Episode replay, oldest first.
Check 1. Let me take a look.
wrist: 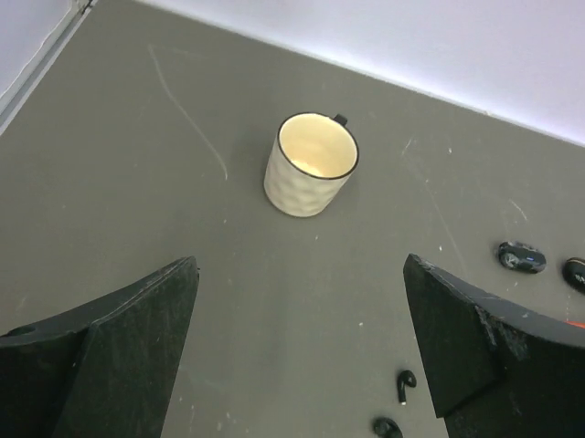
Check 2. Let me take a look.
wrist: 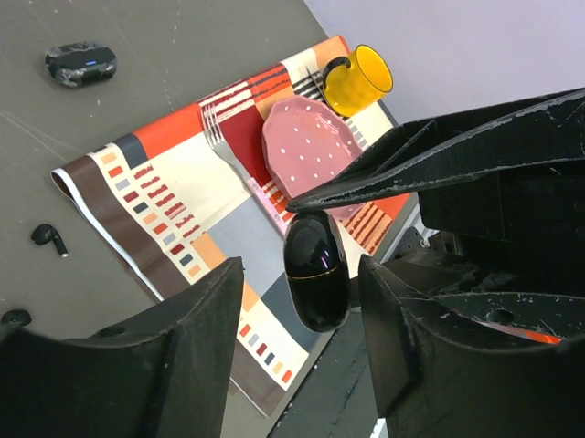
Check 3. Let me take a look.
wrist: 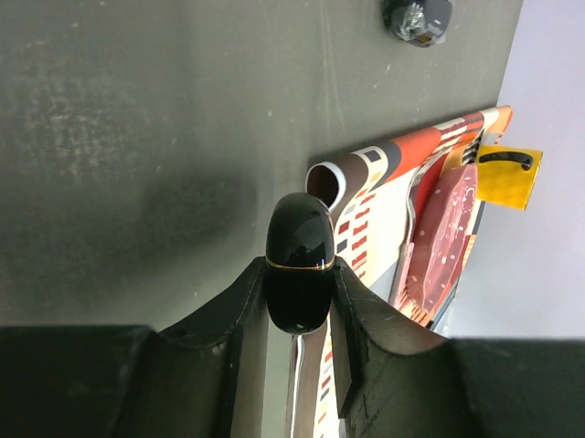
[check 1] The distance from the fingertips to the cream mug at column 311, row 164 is 28.9 cm.
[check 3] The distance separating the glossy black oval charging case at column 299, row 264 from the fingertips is 3.0 cm.
